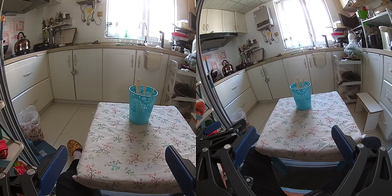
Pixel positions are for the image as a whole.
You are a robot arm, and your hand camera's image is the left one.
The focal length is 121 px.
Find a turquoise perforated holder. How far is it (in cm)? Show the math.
Position in the image: (143, 105)
Edges: (129, 104), (153, 106)
Apparent size = sqrt((153 - 129)^2 + (106 - 104)^2) = 24 px
Physical size ≈ 10.6 cm
Depth = focal length * physical size / apparent size = 121 * 10.6 / 24 = 53.4 cm
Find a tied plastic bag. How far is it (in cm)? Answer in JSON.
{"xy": [29, 122], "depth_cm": 79.8}
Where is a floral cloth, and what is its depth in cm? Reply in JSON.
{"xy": [136, 154], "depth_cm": 41.2}
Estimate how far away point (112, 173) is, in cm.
33.6
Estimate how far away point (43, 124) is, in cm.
119.0
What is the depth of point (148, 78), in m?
1.293
